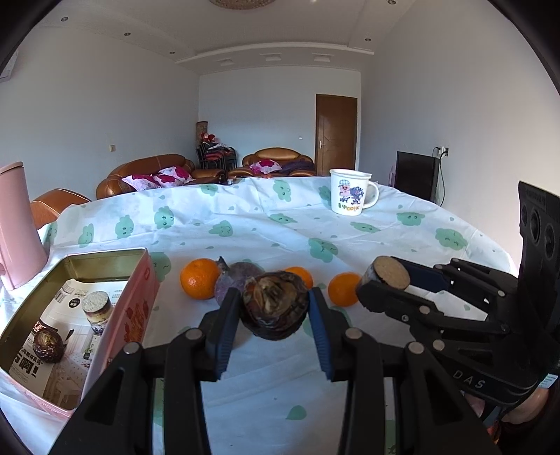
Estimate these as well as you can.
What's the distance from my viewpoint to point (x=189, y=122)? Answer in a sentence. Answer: The estimated depth of point (x=189, y=122) from the camera is 3.77 m.
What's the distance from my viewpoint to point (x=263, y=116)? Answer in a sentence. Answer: The estimated depth of point (x=263, y=116) from the camera is 3.94 m.
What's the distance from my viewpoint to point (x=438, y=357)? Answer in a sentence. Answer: The estimated depth of point (x=438, y=357) from the camera is 0.06 m.
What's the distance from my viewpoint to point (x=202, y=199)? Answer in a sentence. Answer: The estimated depth of point (x=202, y=199) from the camera is 0.44 m.
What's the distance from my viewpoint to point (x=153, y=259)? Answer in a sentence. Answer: The estimated depth of point (x=153, y=259) from the camera is 0.27 m.
